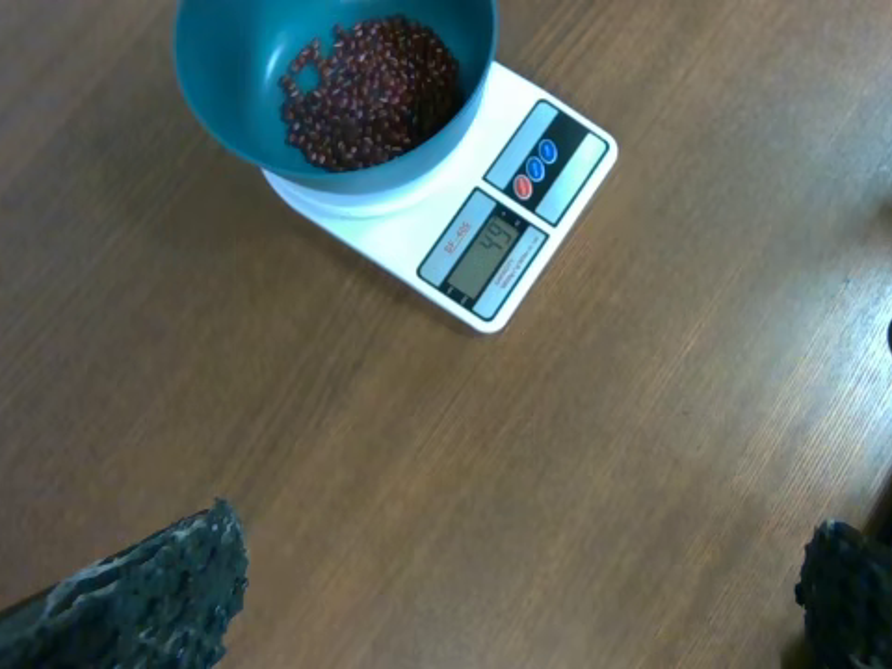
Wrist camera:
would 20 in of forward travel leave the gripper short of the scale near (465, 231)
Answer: No.
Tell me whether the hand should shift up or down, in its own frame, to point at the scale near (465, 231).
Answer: Down.
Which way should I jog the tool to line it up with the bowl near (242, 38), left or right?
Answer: Left.
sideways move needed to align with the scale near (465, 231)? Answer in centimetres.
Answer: 4.3 cm left.
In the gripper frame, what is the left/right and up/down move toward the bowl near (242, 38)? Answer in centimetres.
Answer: 17.1 cm left and 7.5 cm up.
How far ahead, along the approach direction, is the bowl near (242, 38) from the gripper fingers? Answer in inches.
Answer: 12.6 in.
